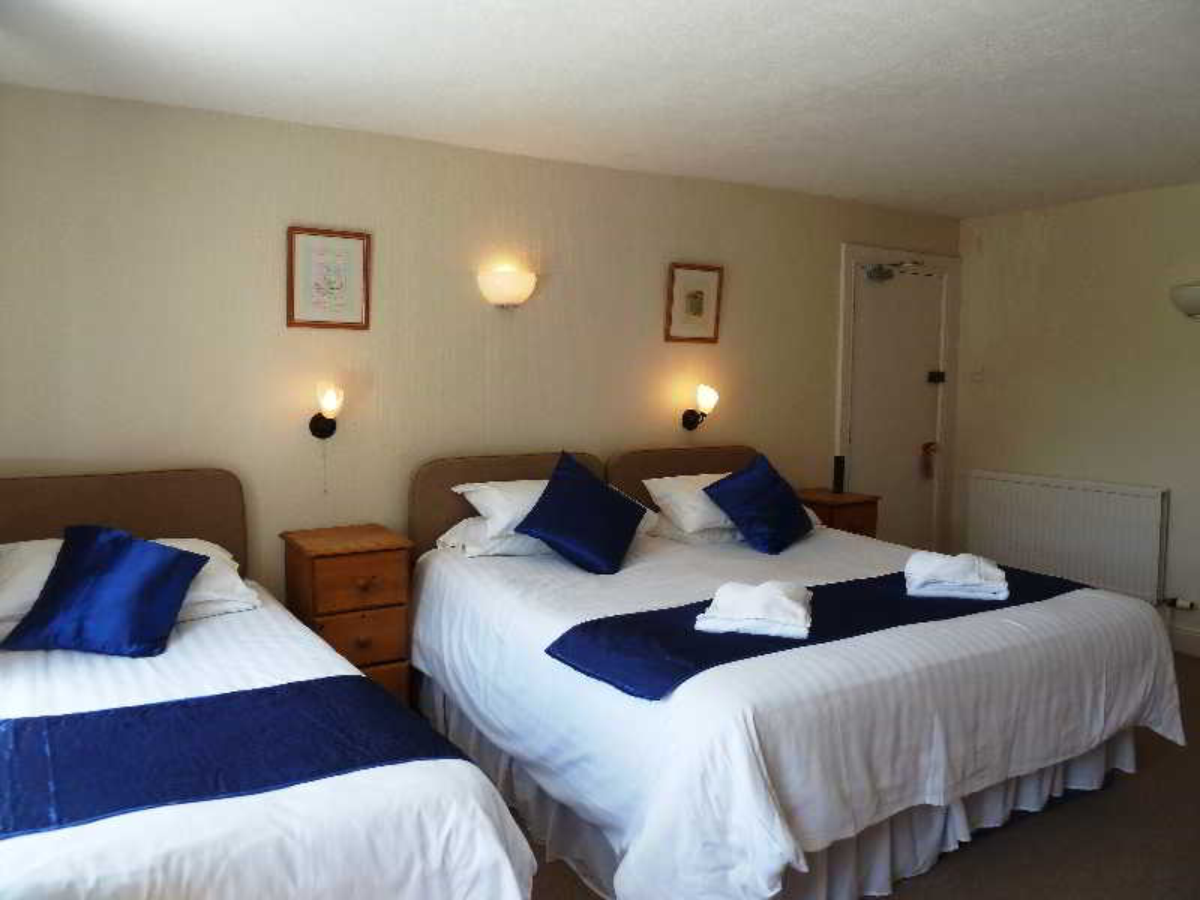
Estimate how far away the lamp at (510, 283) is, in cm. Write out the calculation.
Endpoints: (476, 282), (538, 282)
Real size: about 27.3 cm
Size in pixels = 538 - 476 = 62 px
Focal length: about 870 px
Depth = focal length * real size / size in pixels = 870 * 27.3 / 62 = 383.1 cm
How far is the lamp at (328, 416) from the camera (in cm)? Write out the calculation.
Endpoints: (332, 385), (319, 440)
Real size: about 22.5 cm
Size in pixels = sqrt((332 - 319)^2 + (440 - 385)^2) = 57 px
Depth = focal length * real size / size in pixels = 870 * 22.5 / 57 = 343.4 cm
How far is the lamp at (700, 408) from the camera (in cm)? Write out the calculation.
Endpoints: (712, 386), (686, 431)
Real size: about 25.8 cm
Size in pixels = sqrt((712 - 686)^2 + (431 - 386)^2) = 52 px
Depth = focal length * real size / size in pixels = 870 * 25.8 / 52 = 431.7 cm
